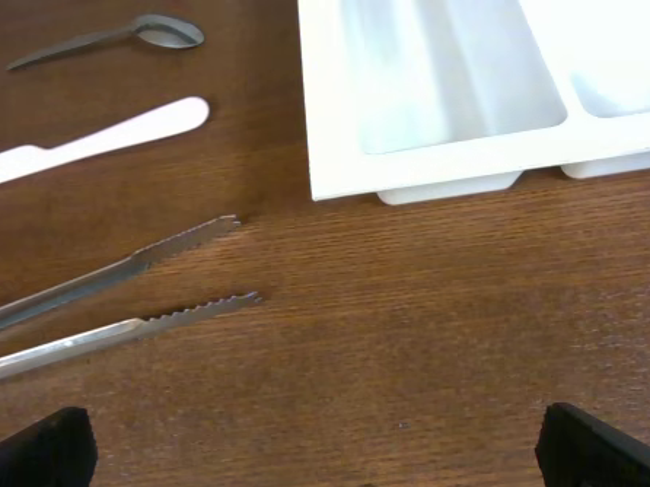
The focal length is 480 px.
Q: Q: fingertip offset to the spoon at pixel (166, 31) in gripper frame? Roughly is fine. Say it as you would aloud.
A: Left: nine centimetres, up: seven centimetres and forward: twenty-five centimetres
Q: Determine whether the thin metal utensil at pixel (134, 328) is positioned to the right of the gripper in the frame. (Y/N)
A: N
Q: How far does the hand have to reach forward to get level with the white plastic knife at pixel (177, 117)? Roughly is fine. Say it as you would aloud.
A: Nineteen centimetres
